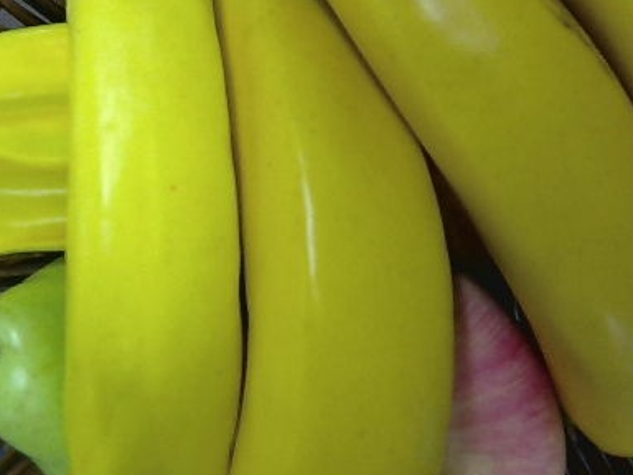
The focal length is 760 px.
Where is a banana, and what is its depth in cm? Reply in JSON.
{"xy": [508, 96], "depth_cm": 14.4}
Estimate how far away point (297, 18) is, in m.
0.168
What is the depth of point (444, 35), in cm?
14.7
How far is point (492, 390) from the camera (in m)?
0.162
